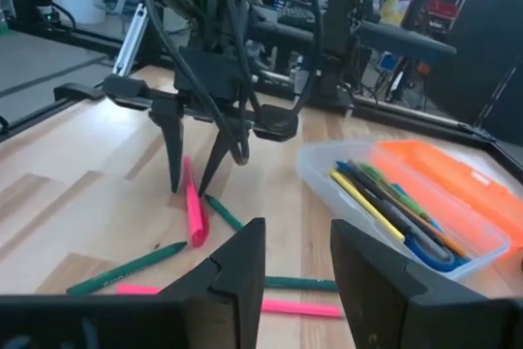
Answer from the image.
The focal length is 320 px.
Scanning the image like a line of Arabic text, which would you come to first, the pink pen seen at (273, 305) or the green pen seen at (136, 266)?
the pink pen
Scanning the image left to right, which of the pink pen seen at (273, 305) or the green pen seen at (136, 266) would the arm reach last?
the pink pen
